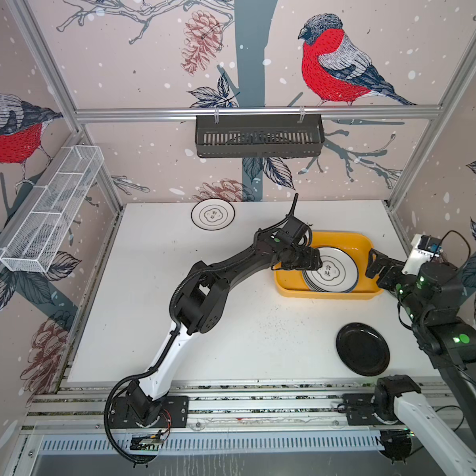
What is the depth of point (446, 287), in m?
0.480
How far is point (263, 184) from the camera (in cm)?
120.0
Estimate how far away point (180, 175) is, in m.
1.164
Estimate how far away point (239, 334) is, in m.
0.875
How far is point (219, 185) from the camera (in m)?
1.204
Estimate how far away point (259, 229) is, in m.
0.772
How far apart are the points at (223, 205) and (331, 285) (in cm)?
54.0
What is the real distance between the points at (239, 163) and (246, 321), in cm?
59.0
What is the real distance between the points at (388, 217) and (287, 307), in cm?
60.9
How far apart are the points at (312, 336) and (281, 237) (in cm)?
33.4
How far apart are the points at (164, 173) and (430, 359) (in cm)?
102.2
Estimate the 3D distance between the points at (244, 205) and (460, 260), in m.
0.770
